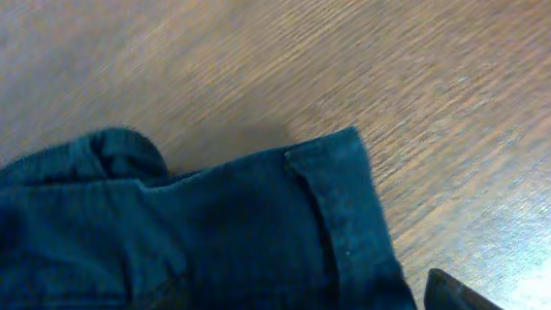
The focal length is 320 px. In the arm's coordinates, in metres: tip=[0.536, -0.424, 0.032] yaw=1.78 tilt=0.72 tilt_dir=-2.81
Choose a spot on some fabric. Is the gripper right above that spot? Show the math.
Fabric: pixel (259, 227)
Where the gripper would land: (314, 282)
Gap right in the image ≈ -0.020 m
Gap up in the image ≈ 0.018 m
Image right, in the arm's axes = (cos(yaw), sin(yaw)) = (cos(1.78), sin(1.78)) = (-0.208, 0.978)
Image up, in the arm's axes = (-sin(yaw), cos(yaw)) = (-0.978, -0.208)
Move = gap right * image right + gap up * image up = -0.020 * (-0.208, 0.978) + 0.018 * (-0.978, -0.208) = (-0.013, -0.023) m
New position = tip + move = (0.536, -0.424) + (-0.013, -0.023) = (0.523, -0.447) m
Distance to move = sqrt((-0.013)^2 + (-0.023)^2) = 0.026 m
Lined up (within 0.02 m)? 0.026 >= 0.02, so no
